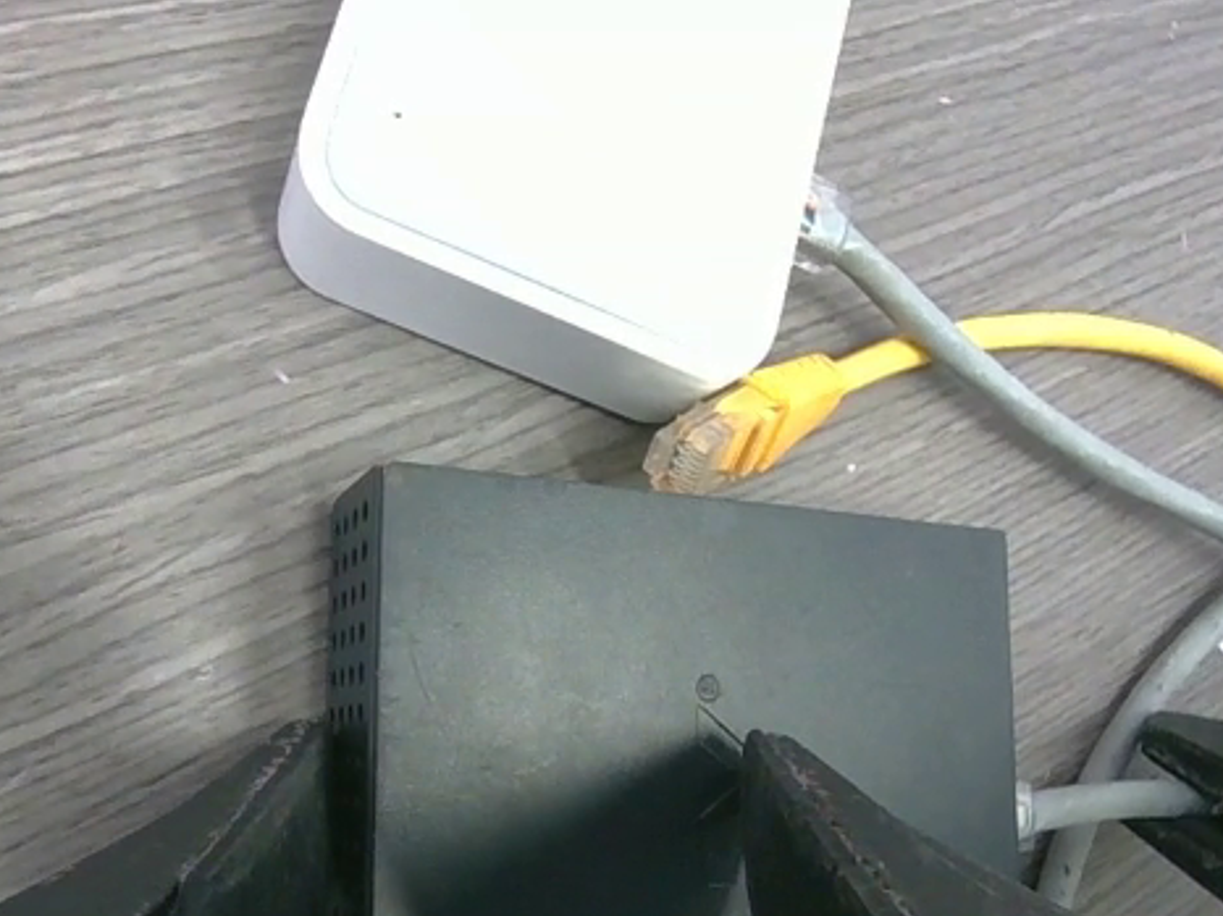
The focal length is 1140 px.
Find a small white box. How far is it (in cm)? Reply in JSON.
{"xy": [560, 135], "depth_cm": 15.0}
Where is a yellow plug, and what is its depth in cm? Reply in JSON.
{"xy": [730, 437], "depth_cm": 15.7}
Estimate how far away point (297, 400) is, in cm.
15.7
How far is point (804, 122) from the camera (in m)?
0.166
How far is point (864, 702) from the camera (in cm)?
16.1
